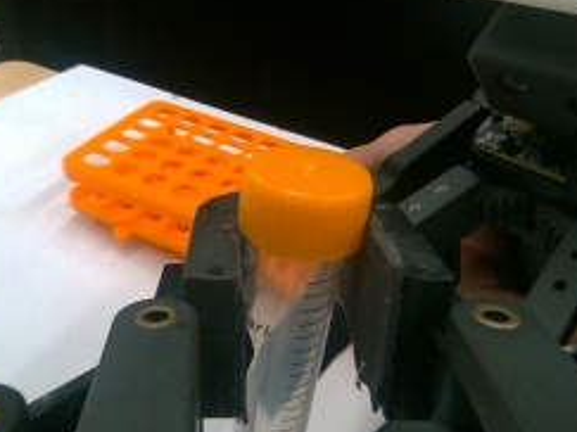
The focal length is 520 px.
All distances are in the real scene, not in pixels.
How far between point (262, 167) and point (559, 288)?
0.292ft

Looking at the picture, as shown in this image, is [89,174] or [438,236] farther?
[89,174]

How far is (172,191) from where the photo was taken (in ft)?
1.057

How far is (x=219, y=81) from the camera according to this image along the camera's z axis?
1.208 metres

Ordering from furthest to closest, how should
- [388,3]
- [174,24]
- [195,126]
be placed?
1. [174,24]
2. [388,3]
3. [195,126]

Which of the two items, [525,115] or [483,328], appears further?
[525,115]

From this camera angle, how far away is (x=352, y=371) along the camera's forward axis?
0.295 meters

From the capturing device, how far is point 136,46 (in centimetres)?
128.7

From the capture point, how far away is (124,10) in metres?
1.258

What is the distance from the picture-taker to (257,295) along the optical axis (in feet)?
0.300

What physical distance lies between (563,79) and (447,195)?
44mm

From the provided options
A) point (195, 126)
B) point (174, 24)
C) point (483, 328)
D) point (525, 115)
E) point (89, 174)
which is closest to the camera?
point (483, 328)

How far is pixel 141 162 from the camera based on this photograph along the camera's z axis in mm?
341

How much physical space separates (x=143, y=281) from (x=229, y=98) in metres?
0.951

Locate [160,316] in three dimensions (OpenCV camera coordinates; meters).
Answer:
(-0.019, 0.015, 0.073)

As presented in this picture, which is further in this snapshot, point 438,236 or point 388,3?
point 388,3

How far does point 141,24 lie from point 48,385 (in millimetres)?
1171

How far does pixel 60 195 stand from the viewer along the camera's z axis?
1.227 ft

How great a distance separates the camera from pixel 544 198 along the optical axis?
14.9cm

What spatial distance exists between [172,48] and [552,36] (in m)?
1.208

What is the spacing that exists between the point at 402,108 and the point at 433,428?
97.8 centimetres

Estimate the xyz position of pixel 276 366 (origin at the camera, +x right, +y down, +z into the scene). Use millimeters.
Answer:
(-2, 29, 98)

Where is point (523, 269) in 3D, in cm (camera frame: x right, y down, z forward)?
(8.0, 1.8, 18.3)
